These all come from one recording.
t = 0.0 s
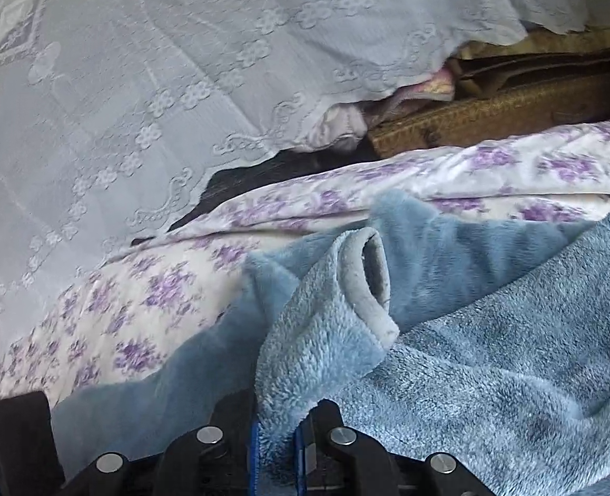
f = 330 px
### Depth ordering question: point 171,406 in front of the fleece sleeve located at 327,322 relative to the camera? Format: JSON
{"answer": false}

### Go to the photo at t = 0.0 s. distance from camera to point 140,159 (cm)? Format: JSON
{"answer_cm": 49.3}

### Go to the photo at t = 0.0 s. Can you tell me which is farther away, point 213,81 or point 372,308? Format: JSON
{"answer": "point 213,81"}

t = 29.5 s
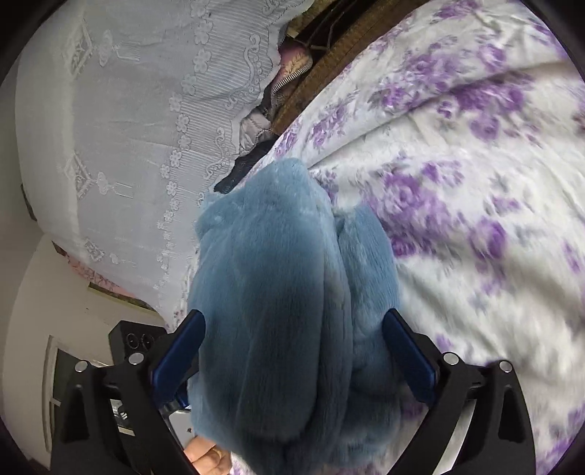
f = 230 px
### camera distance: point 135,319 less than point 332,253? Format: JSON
{"answer": false}

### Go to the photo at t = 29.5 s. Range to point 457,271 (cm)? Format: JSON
{"answer_cm": 7.5}

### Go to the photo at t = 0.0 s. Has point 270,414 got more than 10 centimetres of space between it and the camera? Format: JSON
{"answer": false}

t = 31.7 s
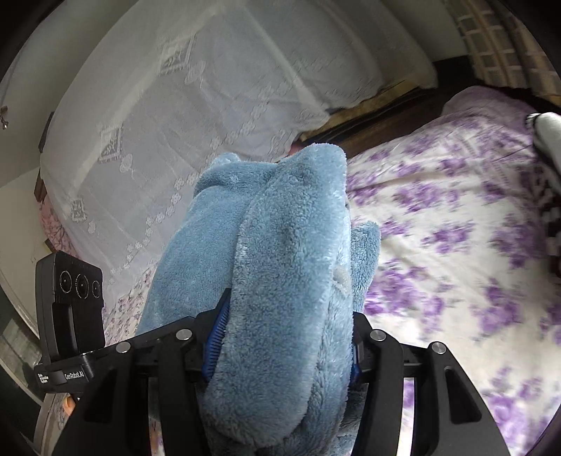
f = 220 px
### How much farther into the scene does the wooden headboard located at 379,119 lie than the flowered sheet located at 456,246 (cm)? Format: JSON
{"answer_cm": 36.7}

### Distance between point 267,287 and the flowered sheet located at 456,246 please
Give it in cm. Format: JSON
{"answer_cm": 20.0}

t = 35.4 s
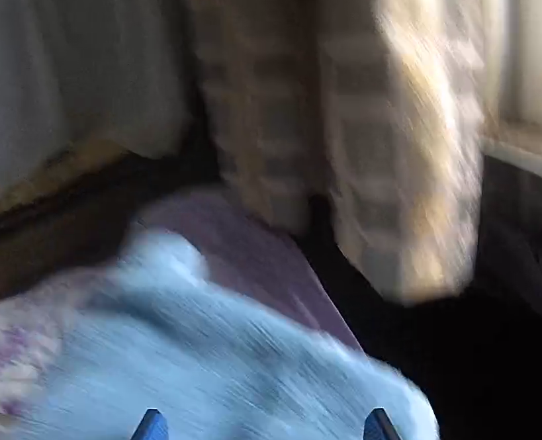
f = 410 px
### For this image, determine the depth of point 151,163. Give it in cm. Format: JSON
{"answer_cm": 66.6}

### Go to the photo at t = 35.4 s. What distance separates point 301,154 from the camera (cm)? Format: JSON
{"answer_cm": 34.6}

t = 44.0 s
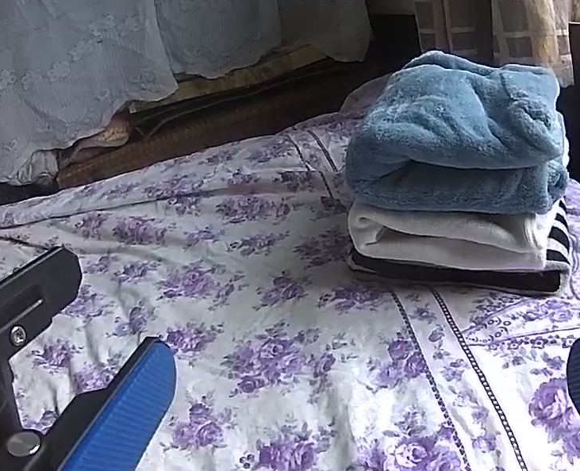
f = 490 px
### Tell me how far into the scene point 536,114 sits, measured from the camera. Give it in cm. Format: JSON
{"answer_cm": 32.2}

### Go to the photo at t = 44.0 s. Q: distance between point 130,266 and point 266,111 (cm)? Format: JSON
{"answer_cm": 51.9}

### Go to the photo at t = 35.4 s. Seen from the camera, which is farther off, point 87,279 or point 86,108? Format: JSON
{"answer": "point 86,108"}

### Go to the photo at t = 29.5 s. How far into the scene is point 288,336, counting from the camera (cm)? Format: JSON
{"answer_cm": 9.4}

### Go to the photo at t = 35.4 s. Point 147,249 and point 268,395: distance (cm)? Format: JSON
{"answer_cm": 9.8}

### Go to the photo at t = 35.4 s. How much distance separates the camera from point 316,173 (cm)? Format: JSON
{"answer_cm": 35.0}

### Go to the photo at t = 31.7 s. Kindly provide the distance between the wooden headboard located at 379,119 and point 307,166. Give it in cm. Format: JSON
{"answer_cm": 59.3}

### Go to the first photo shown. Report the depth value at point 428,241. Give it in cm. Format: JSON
{"answer_cm": 19.9}

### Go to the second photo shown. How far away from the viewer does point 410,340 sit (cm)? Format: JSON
{"answer_cm": 7.6}

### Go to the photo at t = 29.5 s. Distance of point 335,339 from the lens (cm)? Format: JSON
{"answer_cm": 9.5}

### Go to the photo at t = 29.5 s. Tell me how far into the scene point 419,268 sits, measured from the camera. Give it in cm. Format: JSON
{"answer_cm": 9.6}

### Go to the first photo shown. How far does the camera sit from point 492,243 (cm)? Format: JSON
{"answer_cm": 17.9}

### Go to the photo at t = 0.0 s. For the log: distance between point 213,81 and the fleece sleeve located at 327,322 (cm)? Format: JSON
{"answer_cm": 46.6}

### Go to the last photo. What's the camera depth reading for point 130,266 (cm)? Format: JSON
{"answer_cm": 57.8}

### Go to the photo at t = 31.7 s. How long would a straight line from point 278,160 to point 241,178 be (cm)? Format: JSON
{"answer_cm": 50.9}

